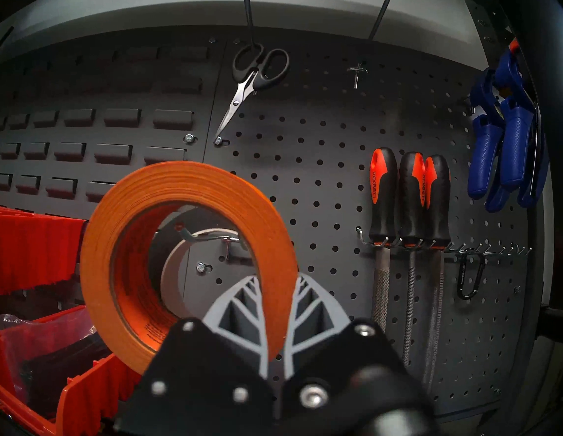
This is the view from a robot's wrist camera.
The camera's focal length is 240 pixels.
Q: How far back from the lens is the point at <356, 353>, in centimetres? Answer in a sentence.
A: The point at <356, 353> appears at a camera distance of 6.6 centimetres.
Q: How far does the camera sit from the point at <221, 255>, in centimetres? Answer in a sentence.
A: The point at <221, 255> sits 26.9 centimetres from the camera.
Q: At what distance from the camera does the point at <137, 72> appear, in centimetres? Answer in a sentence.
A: The point at <137, 72> appears at a camera distance of 28.9 centimetres.
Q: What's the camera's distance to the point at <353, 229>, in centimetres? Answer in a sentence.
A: The point at <353, 229> sits 27.6 centimetres from the camera.
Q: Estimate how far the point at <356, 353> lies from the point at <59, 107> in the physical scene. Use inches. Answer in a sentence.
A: Measured in 3D, the distance from the point at <59, 107> to the point at <356, 353> is 18.0 inches.
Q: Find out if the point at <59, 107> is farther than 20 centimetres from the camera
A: yes
